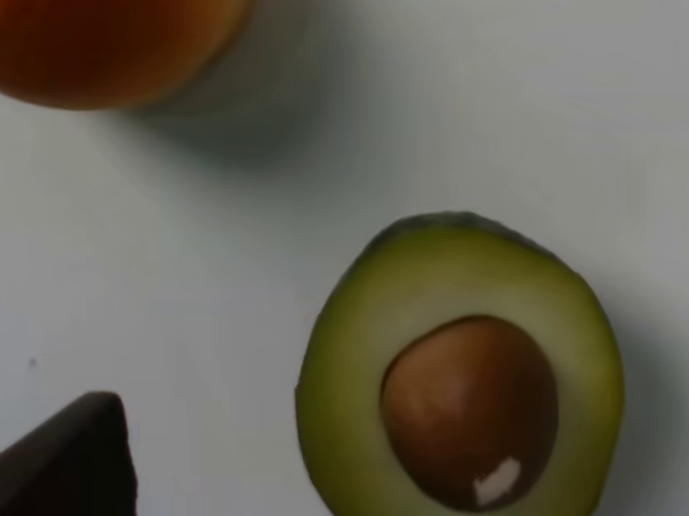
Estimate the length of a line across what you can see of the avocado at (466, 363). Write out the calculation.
Actual size ≈ 6.8 cm
Opposite edges: (303, 363), (621, 363)
Apparent size = 621 − 303 = 318 px
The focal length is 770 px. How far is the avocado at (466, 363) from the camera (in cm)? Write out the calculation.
Distance from the camera = focal length × actual size / apparent size = 770 × 6.8 / 318 = 16.5 cm
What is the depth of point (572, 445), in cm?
16.3
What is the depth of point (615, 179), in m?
0.183
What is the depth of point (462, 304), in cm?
15.8
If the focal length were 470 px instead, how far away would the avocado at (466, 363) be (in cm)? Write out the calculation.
Distance from the camera = focal length × actual size / apparent size = 470 × 6.8 / 318 = 10.1 cm
